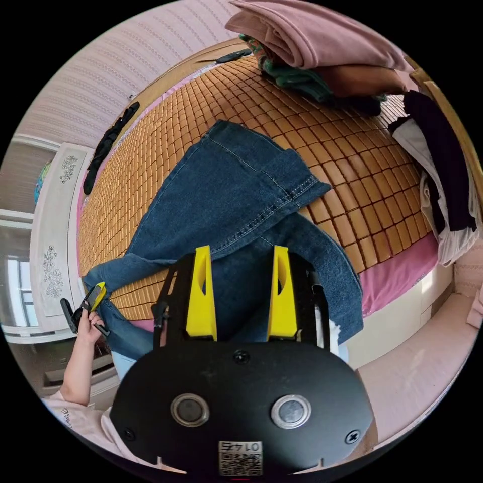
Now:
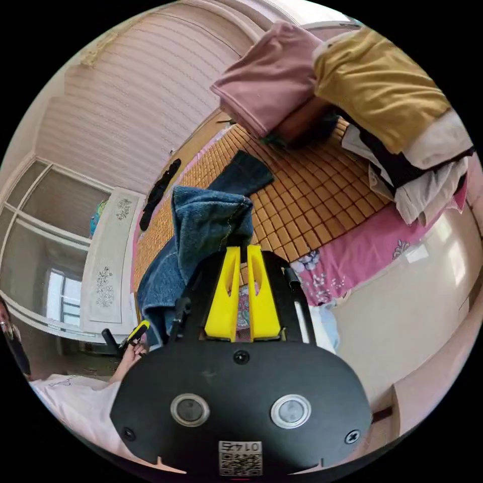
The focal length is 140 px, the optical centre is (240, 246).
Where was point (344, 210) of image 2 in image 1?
[394, 225]
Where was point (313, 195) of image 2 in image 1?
[360, 187]
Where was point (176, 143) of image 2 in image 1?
[139, 86]
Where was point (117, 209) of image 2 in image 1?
[61, 169]
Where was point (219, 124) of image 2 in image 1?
[200, 64]
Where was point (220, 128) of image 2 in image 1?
[201, 67]
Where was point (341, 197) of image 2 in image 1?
[393, 205]
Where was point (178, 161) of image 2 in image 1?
[136, 104]
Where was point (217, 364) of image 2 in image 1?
on the gripper
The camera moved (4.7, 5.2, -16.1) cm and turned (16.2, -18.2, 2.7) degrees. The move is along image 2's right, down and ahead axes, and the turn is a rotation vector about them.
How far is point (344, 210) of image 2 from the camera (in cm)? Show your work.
Match in image 1: (394, 225)
Lens distortion: too large to triangulate
Depth by eye ≈ 21.6 cm
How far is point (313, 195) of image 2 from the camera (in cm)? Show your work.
Match in image 1: (360, 187)
Lens distortion: too large to triangulate
Depth by eye ≈ 26.3 cm
